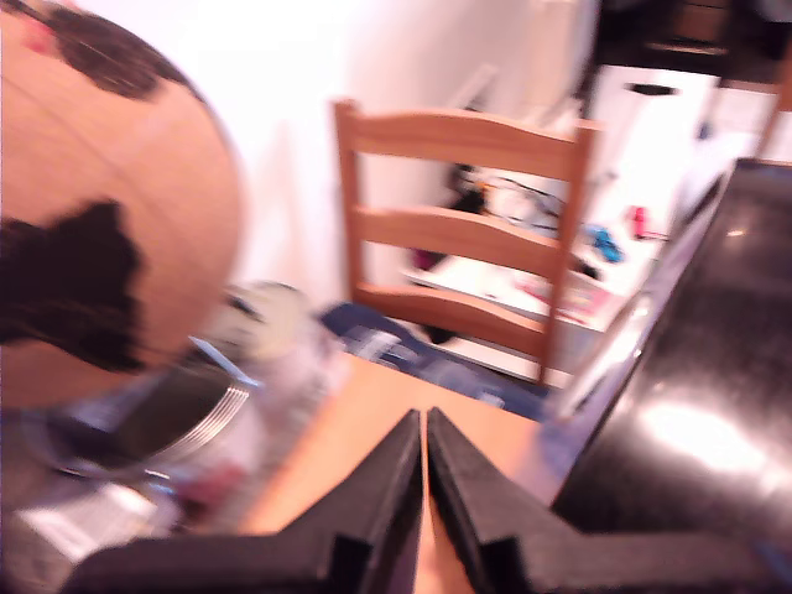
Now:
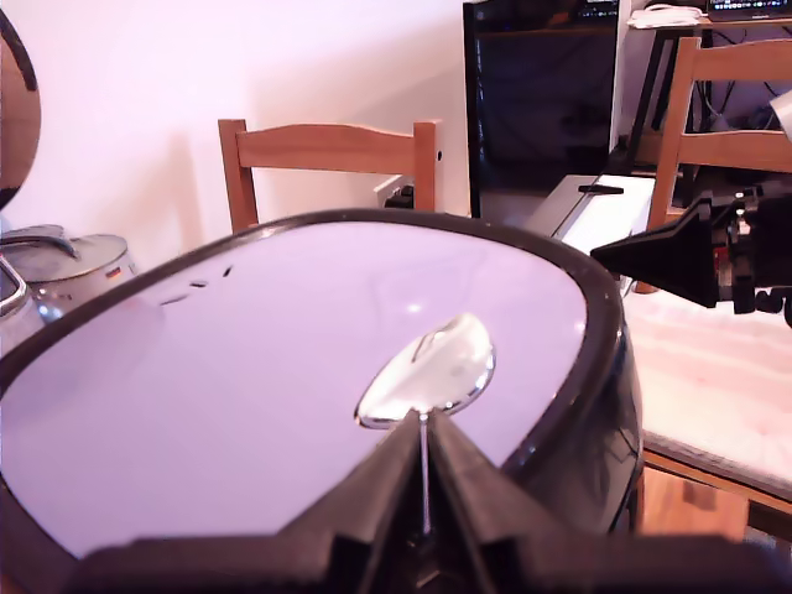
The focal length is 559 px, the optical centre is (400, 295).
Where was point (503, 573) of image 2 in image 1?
on the gripper
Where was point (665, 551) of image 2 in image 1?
on the gripper
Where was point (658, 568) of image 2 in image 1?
on the gripper
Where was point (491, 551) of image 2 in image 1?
on the gripper
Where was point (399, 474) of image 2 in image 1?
on the gripper
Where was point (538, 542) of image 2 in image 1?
on the gripper
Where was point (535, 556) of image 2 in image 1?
on the gripper
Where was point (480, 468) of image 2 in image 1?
on the gripper
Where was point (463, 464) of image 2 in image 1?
on the gripper
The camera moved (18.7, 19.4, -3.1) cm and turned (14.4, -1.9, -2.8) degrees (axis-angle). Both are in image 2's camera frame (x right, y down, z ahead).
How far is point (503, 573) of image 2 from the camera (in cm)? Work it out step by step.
Same point in image 1: it moves with the camera, so can't triangulate
Depth by eye ≈ 6.2 cm
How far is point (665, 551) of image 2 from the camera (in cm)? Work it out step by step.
Same point in image 1: it moves with the camera, so can't triangulate
Depth by eye ≈ 5.5 cm
